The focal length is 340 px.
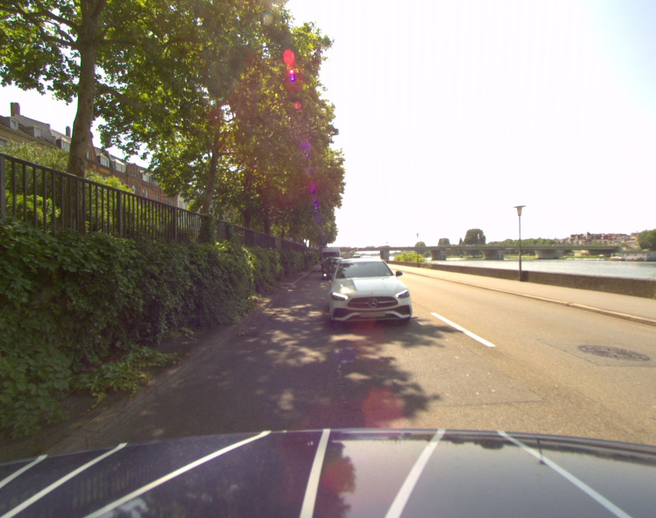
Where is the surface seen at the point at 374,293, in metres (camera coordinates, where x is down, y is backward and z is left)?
(0.78, -7.77, -1.06)

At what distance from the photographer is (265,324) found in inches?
344

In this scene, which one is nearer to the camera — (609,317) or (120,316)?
(120,316)

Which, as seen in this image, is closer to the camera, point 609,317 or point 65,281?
point 65,281

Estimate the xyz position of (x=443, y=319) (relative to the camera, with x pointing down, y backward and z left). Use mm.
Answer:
(1506, -8484, -2868)

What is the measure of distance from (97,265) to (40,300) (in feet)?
2.22

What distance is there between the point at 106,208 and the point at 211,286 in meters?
2.87

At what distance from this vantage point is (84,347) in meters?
4.18

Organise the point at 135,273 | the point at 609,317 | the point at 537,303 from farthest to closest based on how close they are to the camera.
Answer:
the point at 537,303 → the point at 609,317 → the point at 135,273

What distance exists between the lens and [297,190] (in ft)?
78.5

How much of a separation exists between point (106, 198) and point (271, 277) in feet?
33.8

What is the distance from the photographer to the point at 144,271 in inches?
211

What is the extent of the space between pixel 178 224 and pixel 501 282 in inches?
653

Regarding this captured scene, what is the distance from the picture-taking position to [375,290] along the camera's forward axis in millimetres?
7881

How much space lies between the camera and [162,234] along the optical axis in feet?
23.0

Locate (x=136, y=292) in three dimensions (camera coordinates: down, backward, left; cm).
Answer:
(49, -496, 280)

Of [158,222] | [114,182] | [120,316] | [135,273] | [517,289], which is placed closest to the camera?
[120,316]

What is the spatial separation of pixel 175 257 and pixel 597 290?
1446cm

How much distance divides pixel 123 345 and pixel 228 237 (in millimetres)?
6669

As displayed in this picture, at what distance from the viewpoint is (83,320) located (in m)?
3.99

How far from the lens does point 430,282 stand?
2007 centimetres

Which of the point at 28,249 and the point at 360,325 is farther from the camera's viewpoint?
the point at 360,325

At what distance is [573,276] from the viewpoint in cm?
1432
